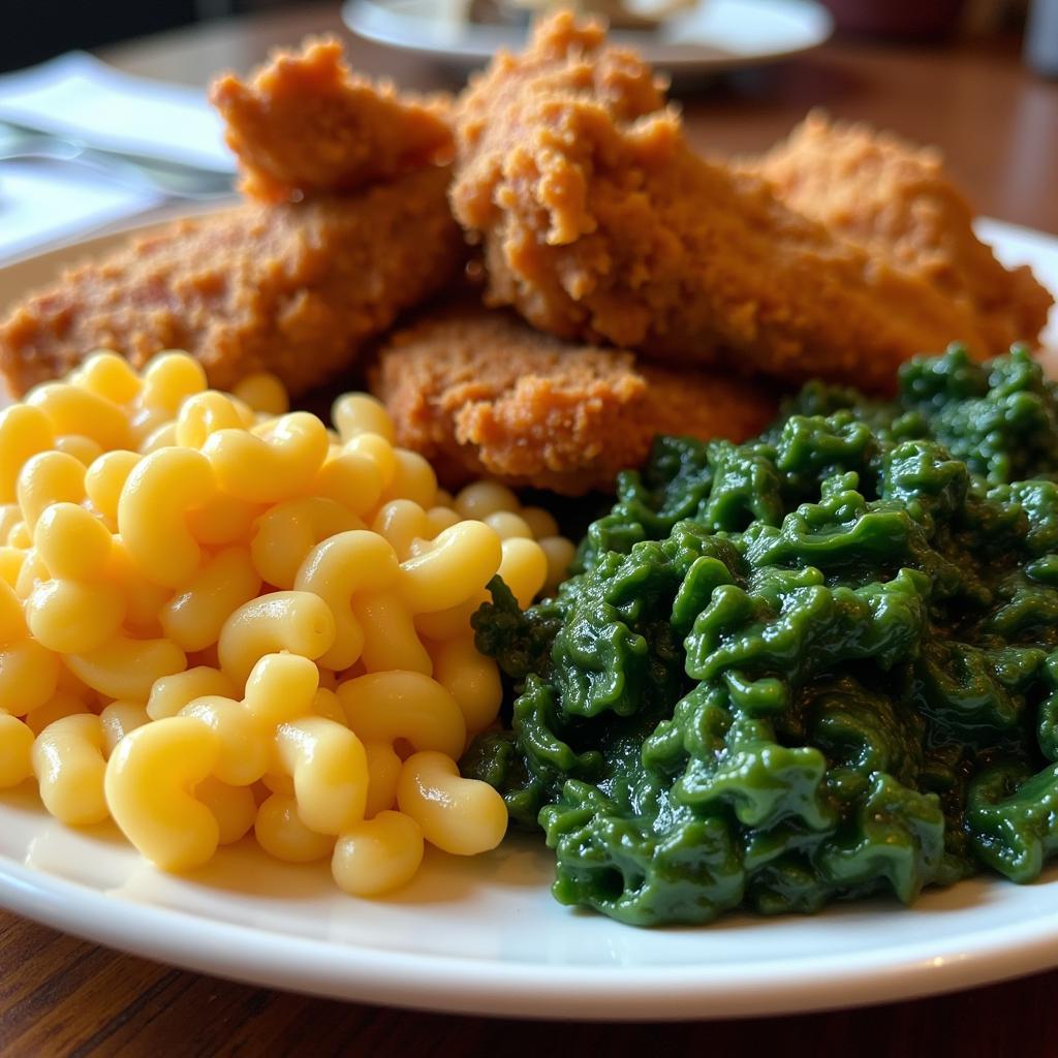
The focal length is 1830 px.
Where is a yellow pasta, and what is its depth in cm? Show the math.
Pixel: (165, 791)
Edge pixels: (159, 720), (173, 870)
Span in pixels = √((173 - 159)² + (870 - 720)²) = 151 px
Actual span ≈ 2.6 cm
Distance from the camera = focal length · actual span / span in pixels = 1830 · 2.6 / 151 = 31.5 cm
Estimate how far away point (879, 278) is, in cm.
44.8
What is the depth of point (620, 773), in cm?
33.6
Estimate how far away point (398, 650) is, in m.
0.36
